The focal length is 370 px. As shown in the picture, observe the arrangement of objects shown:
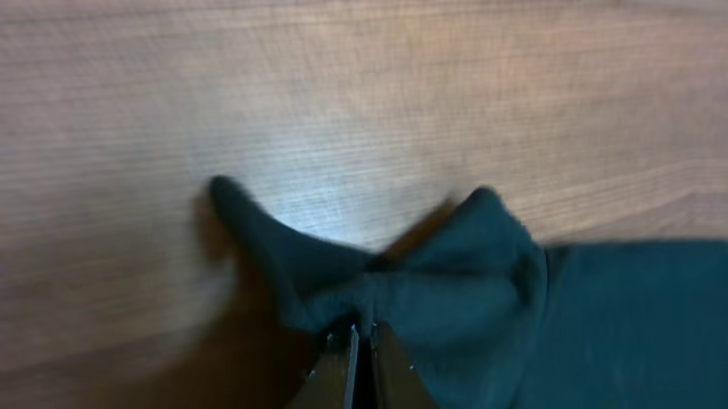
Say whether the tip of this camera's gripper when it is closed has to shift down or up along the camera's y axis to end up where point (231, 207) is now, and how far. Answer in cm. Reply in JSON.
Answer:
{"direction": "up", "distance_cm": 3.3}

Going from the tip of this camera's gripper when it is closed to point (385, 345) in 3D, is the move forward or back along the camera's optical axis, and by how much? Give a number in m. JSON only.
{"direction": "back", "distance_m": 0.020}

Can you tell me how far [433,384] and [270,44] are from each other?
178 mm

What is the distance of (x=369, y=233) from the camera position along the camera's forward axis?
0.179 meters

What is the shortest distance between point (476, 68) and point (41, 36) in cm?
20.8

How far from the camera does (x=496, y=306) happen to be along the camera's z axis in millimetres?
194

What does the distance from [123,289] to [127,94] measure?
3.08 inches

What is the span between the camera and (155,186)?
14.9cm

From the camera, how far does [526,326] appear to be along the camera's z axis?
198 millimetres

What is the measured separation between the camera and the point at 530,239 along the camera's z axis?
21.0cm

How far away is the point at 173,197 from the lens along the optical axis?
150 millimetres

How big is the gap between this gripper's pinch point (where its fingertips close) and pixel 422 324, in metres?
0.087

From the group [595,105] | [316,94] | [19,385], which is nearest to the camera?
[19,385]

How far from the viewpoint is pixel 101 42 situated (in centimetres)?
15.0

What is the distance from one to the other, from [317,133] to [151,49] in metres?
0.078

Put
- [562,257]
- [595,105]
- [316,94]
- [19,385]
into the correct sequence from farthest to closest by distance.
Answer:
[595,105] > [562,257] > [316,94] > [19,385]

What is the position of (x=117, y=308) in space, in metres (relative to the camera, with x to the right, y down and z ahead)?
(-0.093, 0.039, 0.137)

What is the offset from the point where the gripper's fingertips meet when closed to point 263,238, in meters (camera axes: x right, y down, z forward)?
(-0.042, -0.020, 0.059)

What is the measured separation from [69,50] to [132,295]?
10.0 cm

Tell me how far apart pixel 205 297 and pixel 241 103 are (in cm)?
8.5

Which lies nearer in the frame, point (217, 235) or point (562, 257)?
point (217, 235)

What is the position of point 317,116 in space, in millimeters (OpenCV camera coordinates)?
(-23, -43, 179)

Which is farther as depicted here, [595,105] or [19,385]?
[595,105]

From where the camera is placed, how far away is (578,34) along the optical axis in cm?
26.1

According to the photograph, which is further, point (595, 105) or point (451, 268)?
point (595, 105)

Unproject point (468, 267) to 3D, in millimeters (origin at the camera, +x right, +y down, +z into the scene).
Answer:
(53, 33, 193)

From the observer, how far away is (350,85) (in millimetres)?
188
